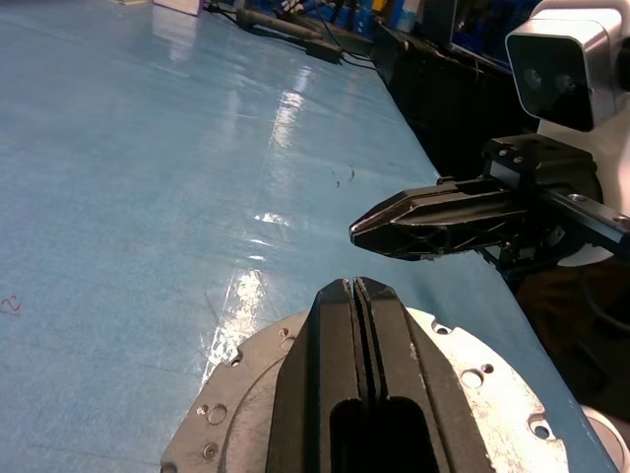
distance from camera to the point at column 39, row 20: 418 mm
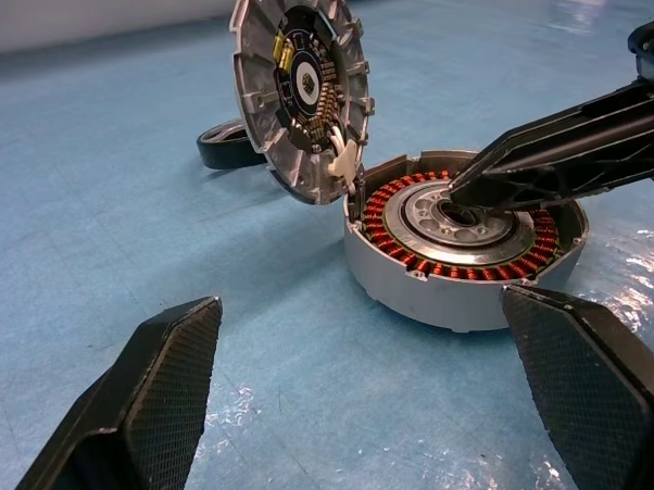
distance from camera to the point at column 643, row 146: 132 mm
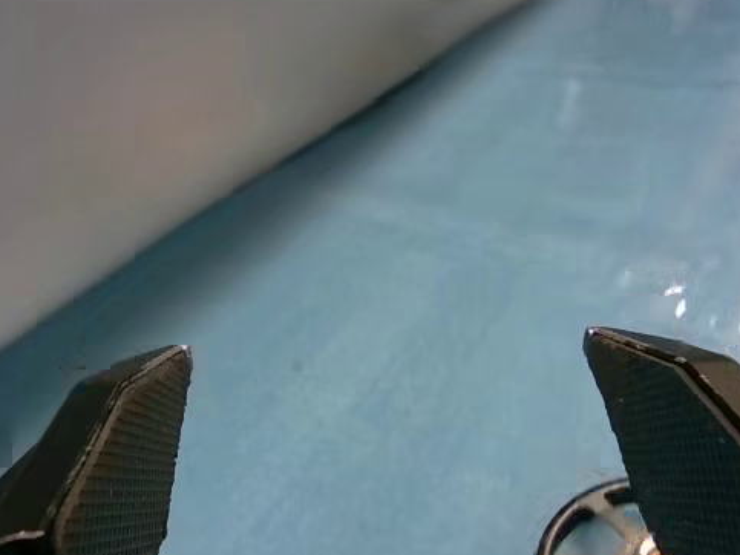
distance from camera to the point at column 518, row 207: 425 mm
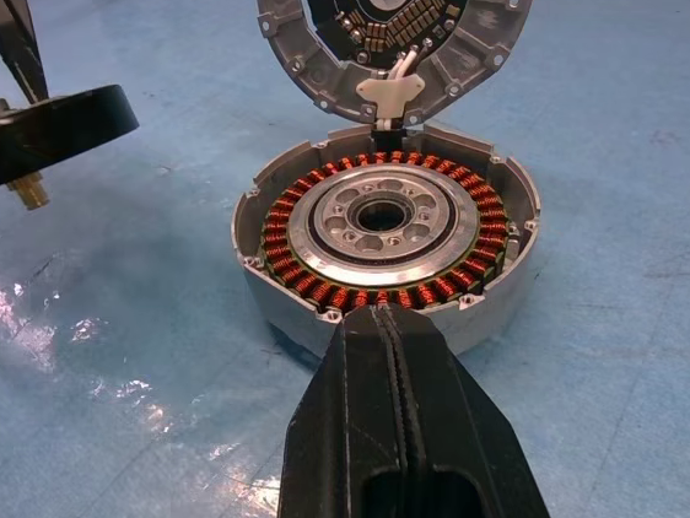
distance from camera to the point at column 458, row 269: 142 mm
